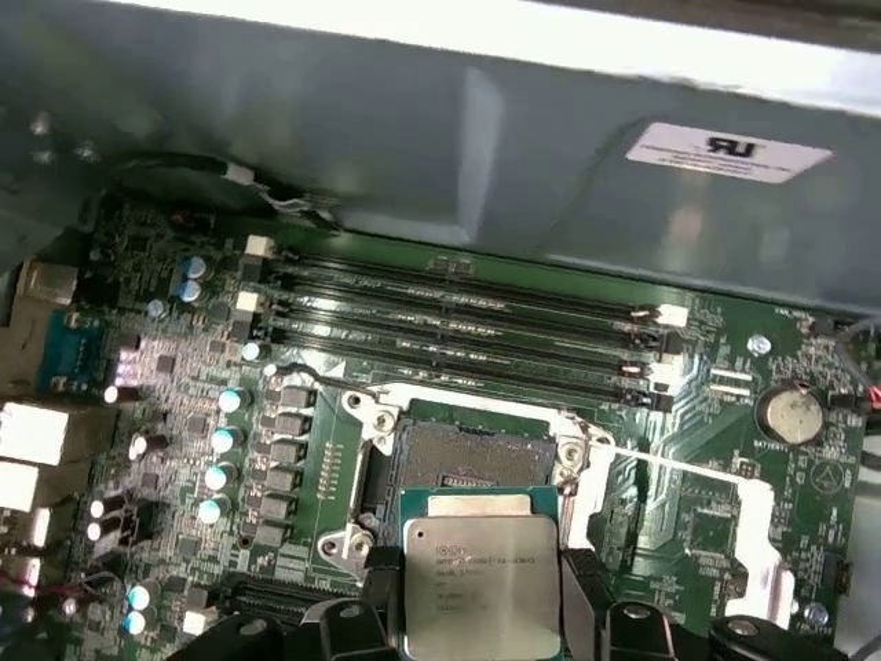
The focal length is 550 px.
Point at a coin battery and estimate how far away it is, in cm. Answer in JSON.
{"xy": [790, 409], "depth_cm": 19.6}
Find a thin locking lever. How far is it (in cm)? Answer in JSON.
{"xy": [688, 467], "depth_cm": 20.2}
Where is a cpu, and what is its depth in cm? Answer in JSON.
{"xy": [478, 585], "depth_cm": 15.0}
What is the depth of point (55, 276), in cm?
18.6
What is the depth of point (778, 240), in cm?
13.8
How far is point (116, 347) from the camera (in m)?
0.210
